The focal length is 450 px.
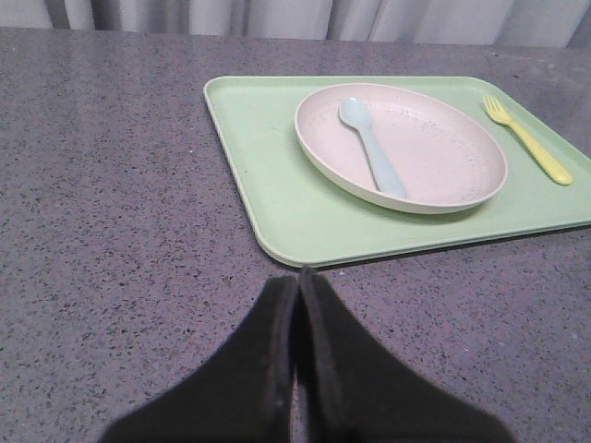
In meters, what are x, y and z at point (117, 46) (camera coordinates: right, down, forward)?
(-0.207, -0.179, 0.529)

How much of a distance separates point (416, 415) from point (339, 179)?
0.998 ft

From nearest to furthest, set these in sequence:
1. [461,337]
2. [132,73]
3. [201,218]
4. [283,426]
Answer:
[283,426] → [461,337] → [201,218] → [132,73]

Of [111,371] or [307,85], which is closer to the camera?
[111,371]

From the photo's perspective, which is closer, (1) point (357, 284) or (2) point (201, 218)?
(1) point (357, 284)

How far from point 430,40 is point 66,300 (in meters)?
0.658

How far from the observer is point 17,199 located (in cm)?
32.4

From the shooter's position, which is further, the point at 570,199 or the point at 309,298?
the point at 570,199

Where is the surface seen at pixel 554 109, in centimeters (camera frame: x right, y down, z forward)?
(33.4, -11.9, 59.1)

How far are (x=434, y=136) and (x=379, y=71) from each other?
0.168 metres

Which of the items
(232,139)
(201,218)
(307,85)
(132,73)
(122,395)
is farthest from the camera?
(307,85)

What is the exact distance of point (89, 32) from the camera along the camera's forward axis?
54.3cm

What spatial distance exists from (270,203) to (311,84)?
8.51 inches

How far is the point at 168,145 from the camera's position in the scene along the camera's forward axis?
15.84 inches

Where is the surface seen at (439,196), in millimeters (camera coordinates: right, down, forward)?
(125, -4, 398)

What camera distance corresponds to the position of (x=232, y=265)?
31.0cm

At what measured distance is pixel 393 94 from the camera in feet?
1.616

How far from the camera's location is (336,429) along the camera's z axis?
0.060 meters

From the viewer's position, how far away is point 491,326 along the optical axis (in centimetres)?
30.7

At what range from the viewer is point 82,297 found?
0.896 ft

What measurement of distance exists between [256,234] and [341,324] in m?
0.233

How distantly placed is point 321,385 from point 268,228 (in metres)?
0.269

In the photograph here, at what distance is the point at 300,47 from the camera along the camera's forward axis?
2.034 ft
